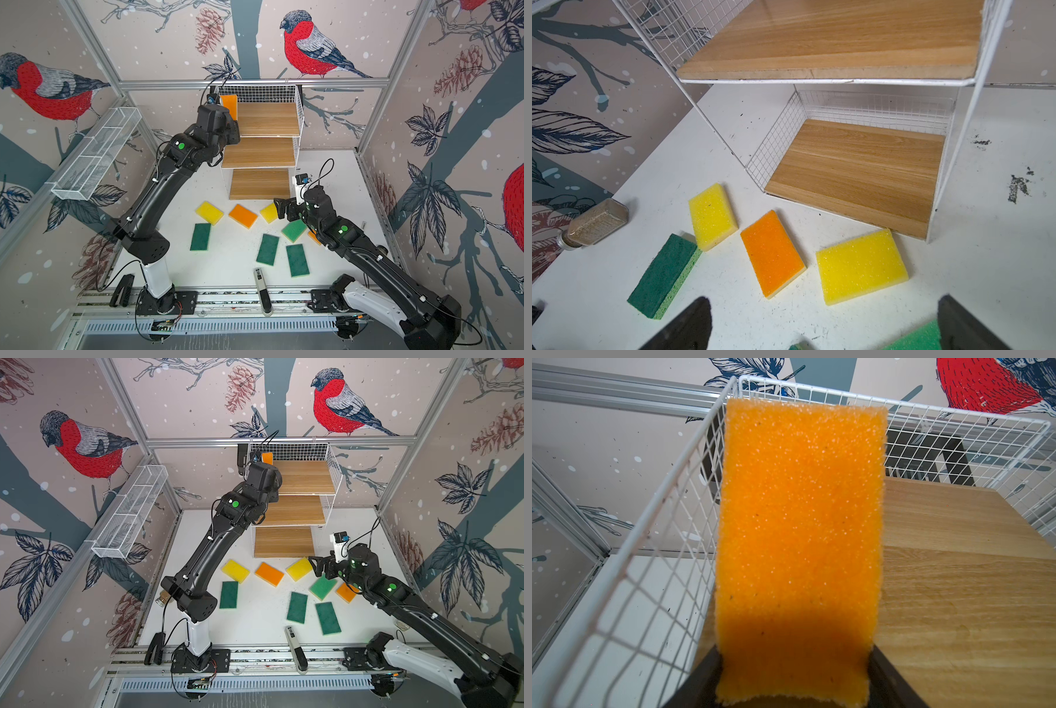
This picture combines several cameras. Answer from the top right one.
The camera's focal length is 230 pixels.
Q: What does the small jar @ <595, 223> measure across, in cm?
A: 6.4 cm
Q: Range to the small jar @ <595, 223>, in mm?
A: 466 mm
